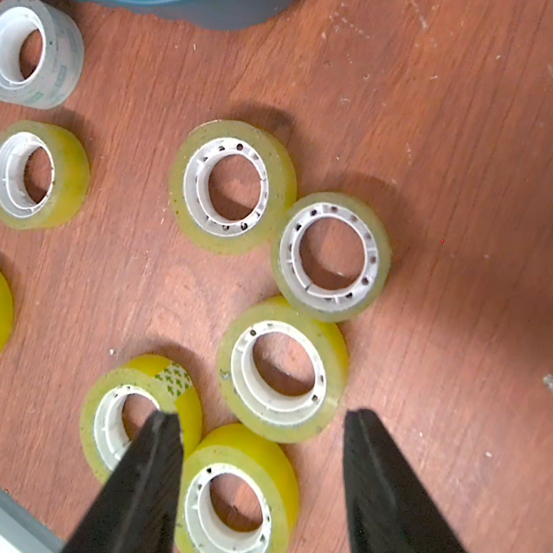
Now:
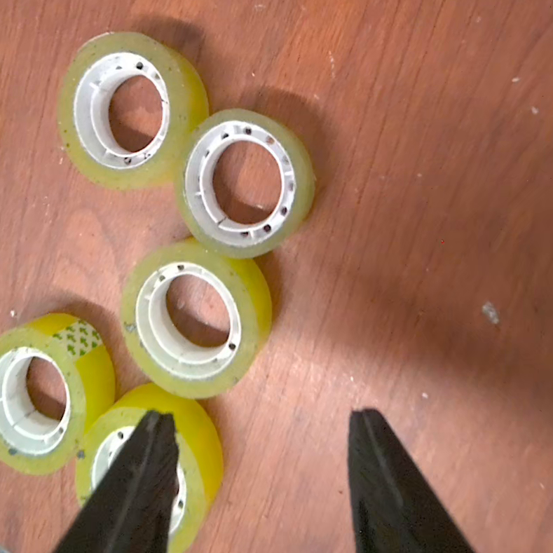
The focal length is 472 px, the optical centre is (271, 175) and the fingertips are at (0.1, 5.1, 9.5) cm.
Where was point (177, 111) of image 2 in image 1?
[275, 191]
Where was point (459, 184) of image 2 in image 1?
[523, 267]
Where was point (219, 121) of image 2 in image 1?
[311, 201]
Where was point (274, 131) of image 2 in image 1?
[358, 211]
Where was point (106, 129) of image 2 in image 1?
[206, 198]
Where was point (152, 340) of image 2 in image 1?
[244, 388]
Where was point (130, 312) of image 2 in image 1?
[226, 361]
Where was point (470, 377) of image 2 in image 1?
[531, 440]
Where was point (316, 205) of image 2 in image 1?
[392, 276]
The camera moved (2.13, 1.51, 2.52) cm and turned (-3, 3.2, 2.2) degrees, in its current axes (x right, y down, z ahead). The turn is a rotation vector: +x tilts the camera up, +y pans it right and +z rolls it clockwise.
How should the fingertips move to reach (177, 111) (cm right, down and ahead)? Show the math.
Match in image 1: (275, 191)
Lens distortion: small
Corrected for the turn = (275, 191) rotated by (3, -3.2, -2.2) degrees = (249, 167)
Parallax in x = 249 − 177 = 72 px
Pixels from centre = 249 − 271 = -22 px
Depth = (focal length × move right − pixels from centre × move ahead) / parallax = (472 × 2.13 − (-22) × 2.52) / 72 = (1005.36 − (-55.44)) / 72 = 1060.8 / 72 = 14.7 cm
Right of the camera = (x − centre x) × depth / focal length = (177 − 271) × 14.7 / 472 = -2.9 cm
Down from the camera = (y − centre y) × depth / focal length = (111 − 175) × 14.7 / 472 = -2.0 cm
From the fingertips = (right, down, depth) − fingertips = (-2.9, -2.0, 14.7) − (0.1, 5.1, 9.5) = (-3.0, -7.1, 5.2) cm
Would closing now pinch that exact spot? no
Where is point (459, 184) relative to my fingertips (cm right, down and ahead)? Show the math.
Match in image 1: (523, 267)
Lens distortion: small, but non-square pixels can throw off triangulation
Depth ≈ 14.2 cm
Right of the camera = (x − centre x) × depth / focal length = (459 − 271) × 14.2 / 472 = 5.7 cm
Down from the camera = (y − centre y) × depth / focal length = (184 − 175) × 14.2 / 472 = 0.3 cm
From the fingertips = (right, down, depth) − fingertips = (5.7, 0.3, 14.2) − (0.1, 5.1, 9.5) = (5.6, -4.8, 4.7) cm
Would closing now pinch that exact spot? no
